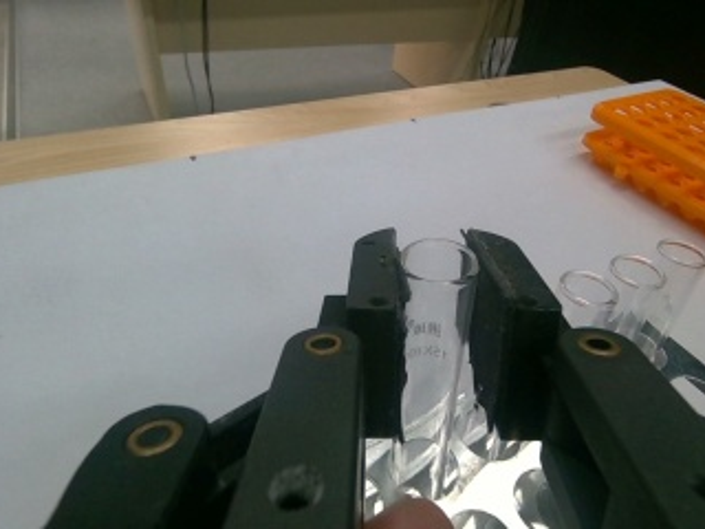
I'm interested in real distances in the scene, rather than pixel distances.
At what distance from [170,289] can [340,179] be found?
15.1 centimetres

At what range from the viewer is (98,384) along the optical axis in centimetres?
21.8

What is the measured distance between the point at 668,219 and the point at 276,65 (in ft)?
6.99

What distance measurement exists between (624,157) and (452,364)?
0.37 metres

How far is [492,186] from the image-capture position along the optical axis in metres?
0.37

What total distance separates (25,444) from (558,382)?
209mm

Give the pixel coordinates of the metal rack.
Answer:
(534,488)

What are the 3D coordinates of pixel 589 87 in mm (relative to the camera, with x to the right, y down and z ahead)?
(316, -236, 614)

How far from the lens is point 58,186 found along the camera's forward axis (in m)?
0.32

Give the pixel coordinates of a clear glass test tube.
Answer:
(439,320)

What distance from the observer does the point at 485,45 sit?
176.1 cm

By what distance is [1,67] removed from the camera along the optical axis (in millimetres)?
2022

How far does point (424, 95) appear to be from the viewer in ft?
1.77

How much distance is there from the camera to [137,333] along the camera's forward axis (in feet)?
0.79

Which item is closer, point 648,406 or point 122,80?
point 648,406

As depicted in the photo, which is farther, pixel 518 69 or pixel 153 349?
pixel 518 69

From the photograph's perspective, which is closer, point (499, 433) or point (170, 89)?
point (499, 433)

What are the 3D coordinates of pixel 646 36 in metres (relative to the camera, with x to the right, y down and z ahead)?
(0.765, -0.594, 1.187)

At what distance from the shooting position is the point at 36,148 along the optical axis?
15.32 inches
